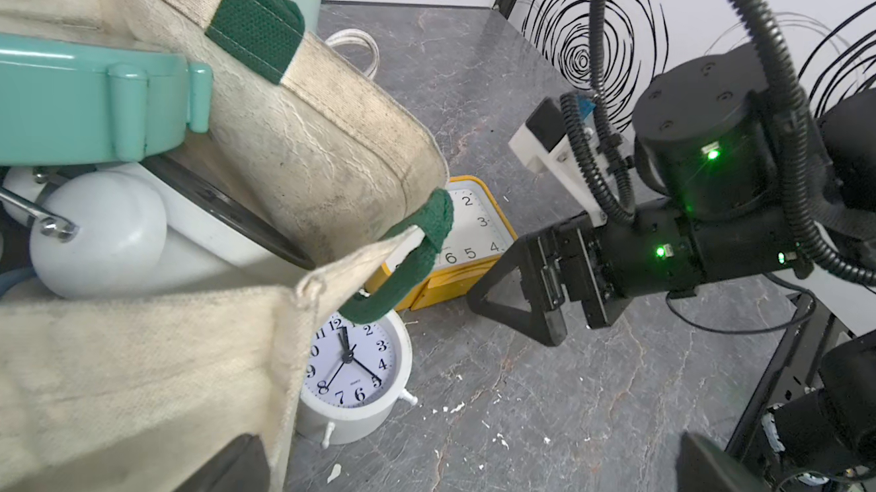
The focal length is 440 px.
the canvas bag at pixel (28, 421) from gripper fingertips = 9.7cm
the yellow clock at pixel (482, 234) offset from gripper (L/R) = right: 1.1cm
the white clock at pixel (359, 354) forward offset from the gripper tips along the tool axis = 16.7cm
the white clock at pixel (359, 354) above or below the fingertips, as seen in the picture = above
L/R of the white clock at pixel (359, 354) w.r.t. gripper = left
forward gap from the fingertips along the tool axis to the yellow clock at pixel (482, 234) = 30.4cm
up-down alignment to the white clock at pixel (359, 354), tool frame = down: 14.2cm
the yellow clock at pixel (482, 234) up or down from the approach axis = down
